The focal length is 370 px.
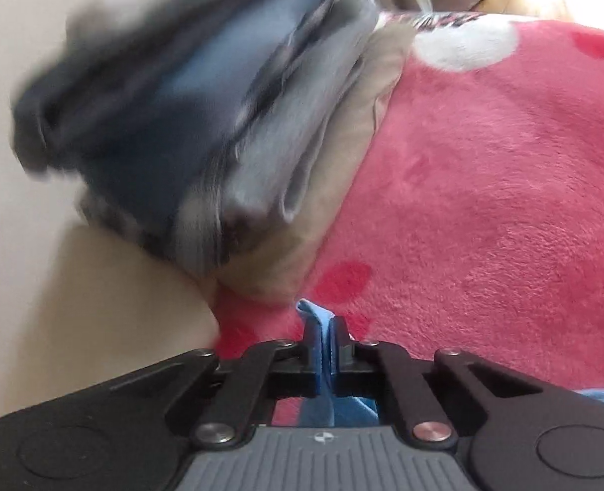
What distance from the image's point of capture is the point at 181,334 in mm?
202

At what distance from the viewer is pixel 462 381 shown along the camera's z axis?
0.07 meters

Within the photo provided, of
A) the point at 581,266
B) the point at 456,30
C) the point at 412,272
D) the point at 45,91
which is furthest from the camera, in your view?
the point at 456,30

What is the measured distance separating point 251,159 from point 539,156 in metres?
0.17

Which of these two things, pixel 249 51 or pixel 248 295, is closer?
pixel 249 51

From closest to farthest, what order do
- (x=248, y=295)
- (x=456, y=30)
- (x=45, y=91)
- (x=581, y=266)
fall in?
(x=45, y=91) → (x=581, y=266) → (x=248, y=295) → (x=456, y=30)

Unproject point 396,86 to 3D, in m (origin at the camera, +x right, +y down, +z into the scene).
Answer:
(0.074, -0.126, 0.270)

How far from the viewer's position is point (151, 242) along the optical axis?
0.686 ft

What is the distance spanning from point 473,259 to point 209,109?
0.499ft

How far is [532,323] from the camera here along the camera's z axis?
15.0cm

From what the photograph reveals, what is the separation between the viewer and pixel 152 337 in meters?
0.20

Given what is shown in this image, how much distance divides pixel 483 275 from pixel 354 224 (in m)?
0.09

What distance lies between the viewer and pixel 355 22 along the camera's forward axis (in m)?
0.22

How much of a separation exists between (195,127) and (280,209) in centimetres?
6.3

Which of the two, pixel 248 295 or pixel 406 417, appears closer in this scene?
pixel 406 417

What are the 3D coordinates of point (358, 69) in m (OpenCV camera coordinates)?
(0.039, -0.123, 0.240)

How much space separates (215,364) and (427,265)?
141mm

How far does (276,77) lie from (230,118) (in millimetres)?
43

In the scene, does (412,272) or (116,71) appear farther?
(412,272)

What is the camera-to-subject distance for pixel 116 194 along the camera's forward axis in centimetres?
17.4

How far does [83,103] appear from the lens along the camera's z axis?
0.13 meters

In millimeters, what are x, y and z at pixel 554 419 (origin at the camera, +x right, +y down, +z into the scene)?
(47, 34, 53)

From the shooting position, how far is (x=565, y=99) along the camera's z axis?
0.19 m
